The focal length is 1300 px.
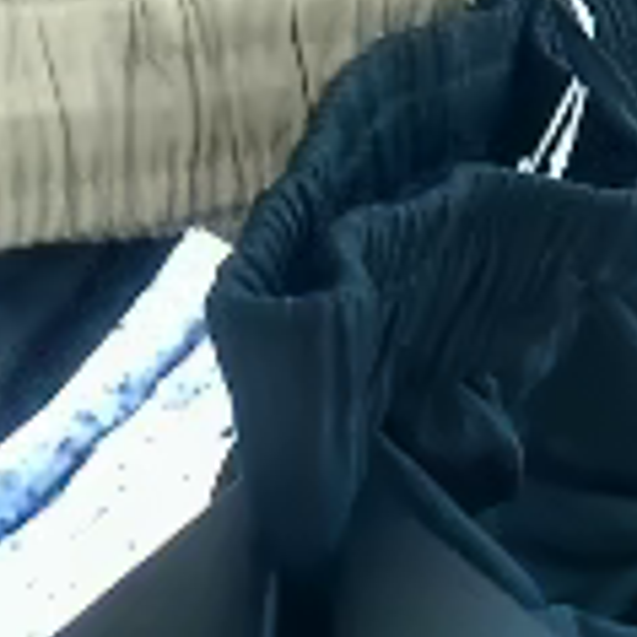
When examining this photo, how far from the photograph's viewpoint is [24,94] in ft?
0.896

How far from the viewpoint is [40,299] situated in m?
0.314

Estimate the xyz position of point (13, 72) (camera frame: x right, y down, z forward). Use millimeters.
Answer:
(-64, -52, 271)

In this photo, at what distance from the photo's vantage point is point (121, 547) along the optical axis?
1.087 feet

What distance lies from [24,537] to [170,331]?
63 millimetres

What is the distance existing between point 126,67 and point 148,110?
0.011 meters

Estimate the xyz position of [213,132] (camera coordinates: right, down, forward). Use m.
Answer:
(-0.024, -0.042, 0.294)

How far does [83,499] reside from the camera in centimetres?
32.8

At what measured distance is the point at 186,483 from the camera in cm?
33.8

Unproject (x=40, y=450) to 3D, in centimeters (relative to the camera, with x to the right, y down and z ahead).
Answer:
(-6.9, 3.3, 32.4)

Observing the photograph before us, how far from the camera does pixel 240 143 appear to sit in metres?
0.298

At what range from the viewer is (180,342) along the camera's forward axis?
339 millimetres

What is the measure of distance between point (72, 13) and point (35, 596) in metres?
0.144

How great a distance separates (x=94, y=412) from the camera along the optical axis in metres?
0.329

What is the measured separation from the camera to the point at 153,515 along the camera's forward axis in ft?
1.098
